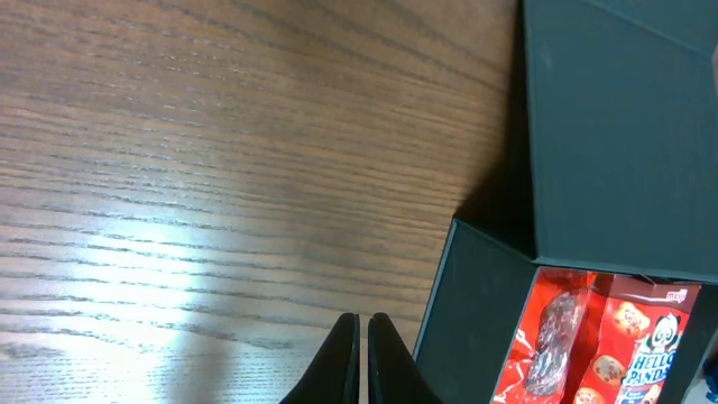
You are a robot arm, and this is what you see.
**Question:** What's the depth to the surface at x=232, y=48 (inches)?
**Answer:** Maybe 7.6 inches.

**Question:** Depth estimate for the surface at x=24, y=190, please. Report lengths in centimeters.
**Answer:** I'd estimate 18.1 centimeters.

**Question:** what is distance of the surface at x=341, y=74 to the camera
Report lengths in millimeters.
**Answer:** Its depth is about 213 millimeters.

